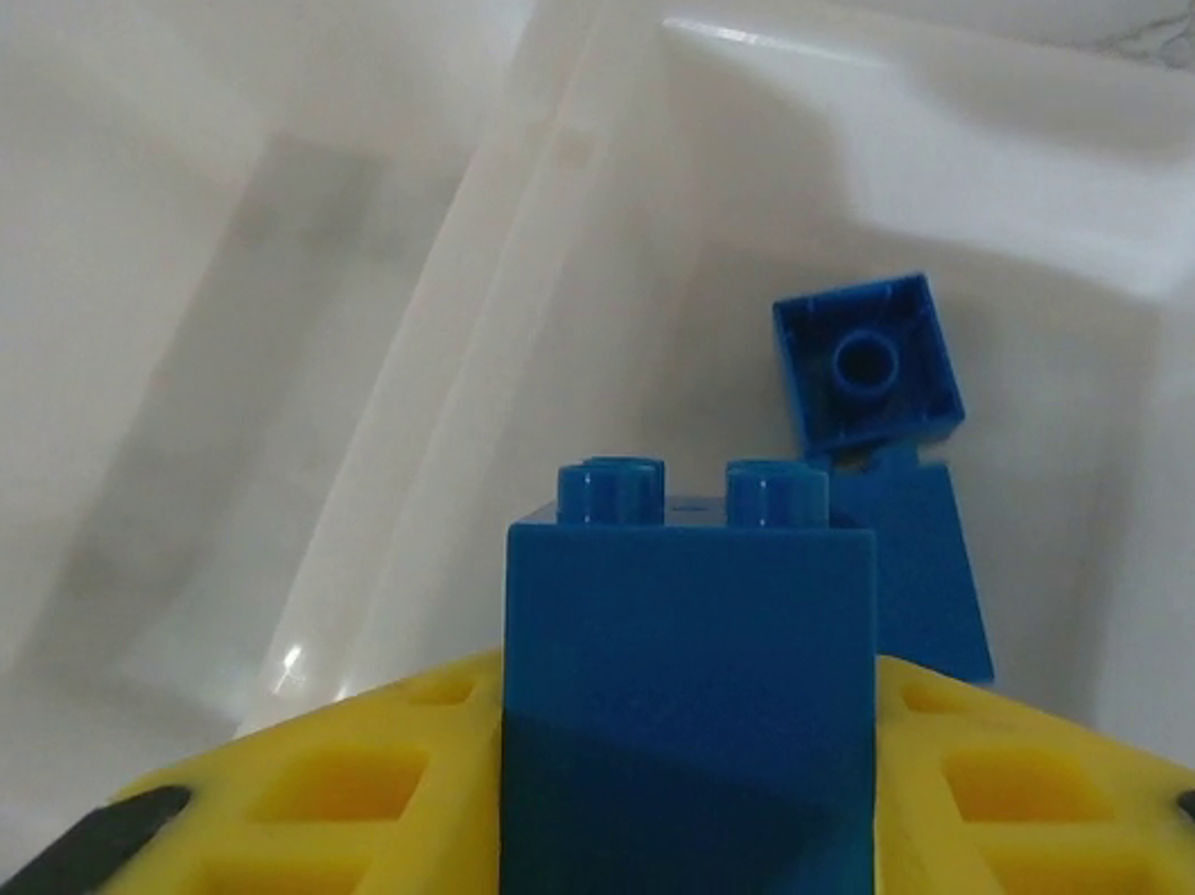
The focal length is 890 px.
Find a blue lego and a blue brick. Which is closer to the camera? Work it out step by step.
Blue lego: pixel (690, 685), depth ≈ 7.4 cm
Blue brick: pixel (931, 618), depth ≈ 15.1 cm
Depths: 7.4 < 15.1
Closer: blue lego
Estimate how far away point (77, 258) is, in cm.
19.1
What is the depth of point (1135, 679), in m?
0.154
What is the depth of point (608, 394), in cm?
17.3
